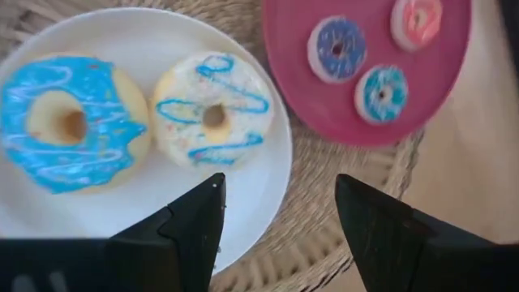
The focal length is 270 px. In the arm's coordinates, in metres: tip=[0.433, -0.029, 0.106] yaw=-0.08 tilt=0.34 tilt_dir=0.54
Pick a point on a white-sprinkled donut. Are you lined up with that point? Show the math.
White-sprinkled donut: pixel (212, 109)
Spot straight below the gripper: (244, 155)
Gap right in the image ≈ -0.020 m
Gap up in the image ≈ 0.030 m
Image right, in the arm's axes = (cos(yaw), sin(yaw)) = (cos(-0.08), sin(-0.08)) = (0.997, -0.080)
Image up, in the arm's axes = (-sin(yaw), cos(yaw)) = (0.080, 0.997)
Move = gap right × image right + gap up × image up = -0.020 × (0.997, -0.080) + 0.030 × (0.080, 0.997) = (-0.018, 0.032) m
Target = tip + move = (0.433, -0.029) + (-0.018, 0.032) = (0.415, 0.003) m
Length of the move = √((-0.018)² + 0.032²) = 0.037 m
Lined up (within 0.02 m)? 0.037 ≥ 0.02, so no
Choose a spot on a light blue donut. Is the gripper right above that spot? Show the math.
Light blue donut: pixel (383, 92)
Spot straight below the gripper: (244, 155)
Gap right in the image ≈ 0.127 m
Gap up in the image ≈ 0.045 m
Image right, in the arm's axes = (cos(yaw), sin(yaw)) = (cos(-0.08), sin(-0.08)) = (0.997, -0.080)
Image up, in the arm's axes = (-sin(yaw), cos(yaw)) = (0.080, 0.997)
Move = gap right × image right + gap up × image up = 0.127 × (0.997, -0.080) + 0.045 × (0.080, 0.997) = (0.130, 0.035) m
Target = tip + move = (0.433, -0.029) + (0.130, 0.035) = (0.563, 0.006) m
Length of the move = √(0.130² + 0.035²) = 0.135 m
Lined up (within 0.02 m)? 0.135 ≥ 0.02, so no
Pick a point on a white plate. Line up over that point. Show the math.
White plate: pixel (272, 162)
Spot straight below the gripper: (244, 155)
Gap right in the image ≈ 0.026 m
Gap up in the image ≈ -0.011 m
Image right, in the arm's axes = (cos(yaw), sin(yaw)) = (cos(-0.08), sin(-0.08)) = (0.997, -0.080)
Image up, in the arm's axes = (-sin(yaw), cos(yaw)) = (0.080, 0.997)
Move = gap right × image right + gap up × image up = 0.026 × (0.997, -0.080) + (-0.011) × (0.080, 0.997) = (0.025, -0.013) m
Target = tip + move = (0.433, -0.029) + (0.025, -0.013) = (0.458, -0.042) m
Length of the move = √(0.025² + (-0.013)²) = 0.028 m
Lined up before the move (within 0.02 m)? 0.028 ≥ 0.02, so no
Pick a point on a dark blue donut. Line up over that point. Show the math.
Dark blue donut: pixel (336, 49)
Spot straight below the gripper: (244, 155)
Gap right in the image ≈ 0.077 m
Gap up in the image ≈ 0.076 m
Image right, in the arm's axes = (cos(yaw), sin(yaw)) = (cos(-0.08), sin(-0.08)) = (0.997, -0.080)
Image up, in the arm's axes = (-sin(yaw), cos(yaw)) = (0.080, 0.997)
Move = gap right × image right + gap up × image up = 0.077 × (0.997, -0.080) + 0.076 × (0.080, 0.997) = (0.083, 0.070) m
Target = tip + move = (0.433, -0.029) + (0.083, 0.070) = (0.516, 0.041) m
Length of the move = √(0.083² + 0.070²) = 0.109 m
Lined up before the move (within 0.02 m)? 0.109 ≥ 0.02, so no
